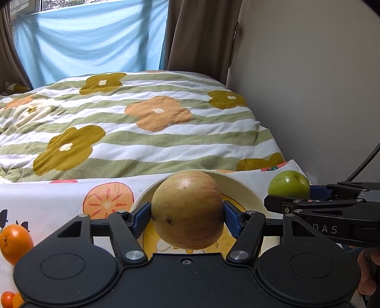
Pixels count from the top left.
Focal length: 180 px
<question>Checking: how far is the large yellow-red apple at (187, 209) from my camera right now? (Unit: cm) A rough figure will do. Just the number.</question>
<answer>12</answer>
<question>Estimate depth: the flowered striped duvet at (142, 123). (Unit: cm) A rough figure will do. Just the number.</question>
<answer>67</answer>
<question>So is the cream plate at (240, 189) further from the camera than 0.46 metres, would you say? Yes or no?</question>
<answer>No</answer>
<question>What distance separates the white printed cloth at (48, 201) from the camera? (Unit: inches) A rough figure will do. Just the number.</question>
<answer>9</answer>
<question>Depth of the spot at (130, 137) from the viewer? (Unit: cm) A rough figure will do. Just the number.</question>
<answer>60</answer>
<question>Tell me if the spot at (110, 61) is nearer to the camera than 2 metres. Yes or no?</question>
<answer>Yes</answer>
